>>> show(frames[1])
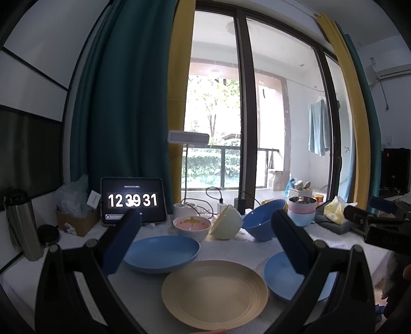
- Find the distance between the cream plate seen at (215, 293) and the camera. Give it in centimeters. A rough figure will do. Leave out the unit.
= 24
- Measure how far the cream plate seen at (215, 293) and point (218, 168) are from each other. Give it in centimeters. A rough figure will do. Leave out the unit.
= 207
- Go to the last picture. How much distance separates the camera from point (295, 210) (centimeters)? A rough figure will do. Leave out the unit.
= 49
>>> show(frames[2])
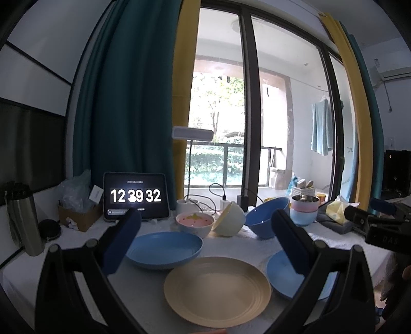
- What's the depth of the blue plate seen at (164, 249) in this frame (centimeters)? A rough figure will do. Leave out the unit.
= 36
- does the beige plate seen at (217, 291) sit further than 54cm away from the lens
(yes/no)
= No.
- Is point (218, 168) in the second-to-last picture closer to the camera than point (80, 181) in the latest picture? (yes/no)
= No.
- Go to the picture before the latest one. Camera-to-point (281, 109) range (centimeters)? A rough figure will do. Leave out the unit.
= 228
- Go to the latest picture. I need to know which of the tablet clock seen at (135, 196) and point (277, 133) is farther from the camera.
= point (277, 133)
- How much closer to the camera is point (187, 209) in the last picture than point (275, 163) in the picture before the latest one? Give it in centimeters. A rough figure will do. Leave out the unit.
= 186
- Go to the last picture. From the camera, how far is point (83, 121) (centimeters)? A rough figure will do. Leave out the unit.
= 48
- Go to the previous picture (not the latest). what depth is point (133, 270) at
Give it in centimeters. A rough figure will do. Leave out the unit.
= 27
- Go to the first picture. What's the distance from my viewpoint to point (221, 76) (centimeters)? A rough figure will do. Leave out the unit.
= 202
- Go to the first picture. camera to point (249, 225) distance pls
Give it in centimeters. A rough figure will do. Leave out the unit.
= 50
